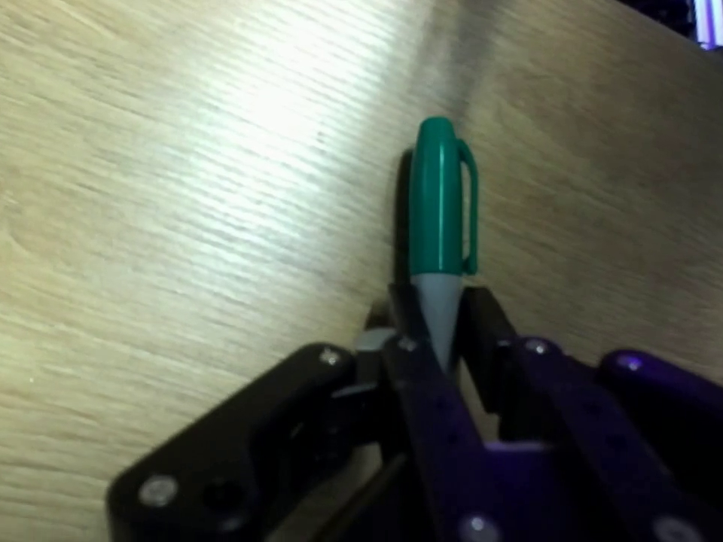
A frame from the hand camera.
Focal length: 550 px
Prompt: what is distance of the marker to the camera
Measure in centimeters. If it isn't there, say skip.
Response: Approximately 17.1 cm

